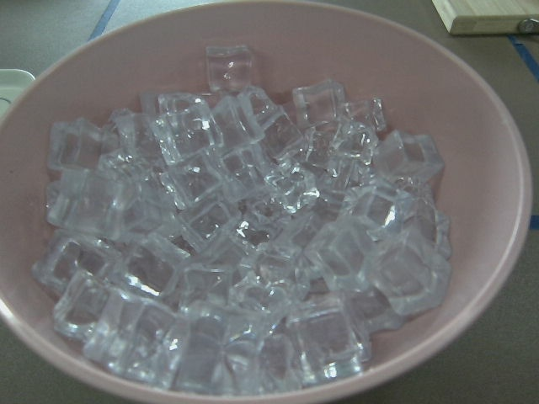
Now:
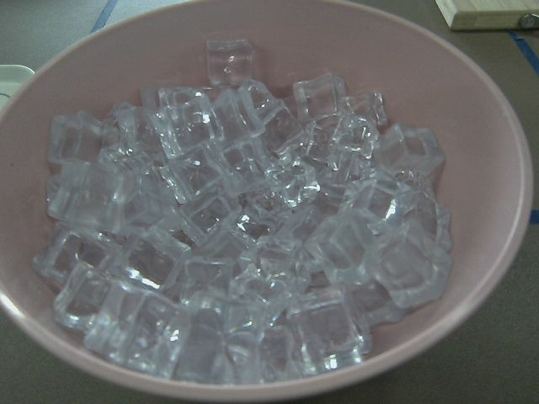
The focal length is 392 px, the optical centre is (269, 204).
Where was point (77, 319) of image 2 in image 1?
[76, 327]
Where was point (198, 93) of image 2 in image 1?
[197, 100]
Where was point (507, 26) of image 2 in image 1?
[506, 31]
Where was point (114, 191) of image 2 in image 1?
[113, 198]
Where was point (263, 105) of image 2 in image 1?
[262, 111]
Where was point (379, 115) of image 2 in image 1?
[378, 121]
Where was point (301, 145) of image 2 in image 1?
[301, 151]
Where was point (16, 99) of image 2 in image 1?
[16, 105]
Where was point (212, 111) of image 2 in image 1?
[212, 118]
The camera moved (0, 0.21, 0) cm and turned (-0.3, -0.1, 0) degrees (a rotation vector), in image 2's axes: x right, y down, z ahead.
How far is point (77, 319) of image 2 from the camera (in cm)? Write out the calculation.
In image 1: (76, 327)
Lens distortion: small
Corrected for the turn = (76, 327) rotated by (0.3, 0.1, 0) degrees = (77, 325)
Shift in y = 325 - 319 = 6 px, too small to triangulate
Depth ~ 11.5 cm
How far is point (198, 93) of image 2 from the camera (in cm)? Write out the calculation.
In image 1: (197, 100)
Lens distortion: small
Corrected for the turn = (197, 100) rotated by (0.3, 0.1, 0) degrees = (198, 98)
Shift in y = 98 - 93 = 5 px, too small to triangulate
Depth ~ 19.4 cm
